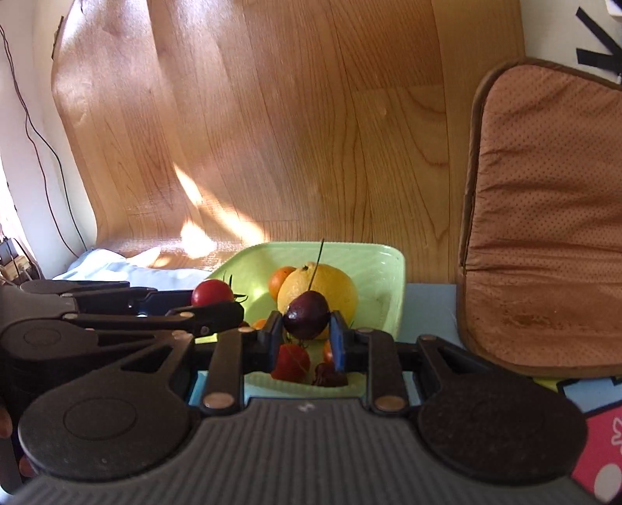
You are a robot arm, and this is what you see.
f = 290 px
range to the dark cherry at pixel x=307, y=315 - 13.7 centimeters.
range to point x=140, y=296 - 17.3 centimeters.
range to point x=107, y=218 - 52.0 centimeters.
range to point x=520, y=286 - 23.0 centimeters.
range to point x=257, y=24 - 22.8 centimeters.
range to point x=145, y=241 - 48.6 centimeters.
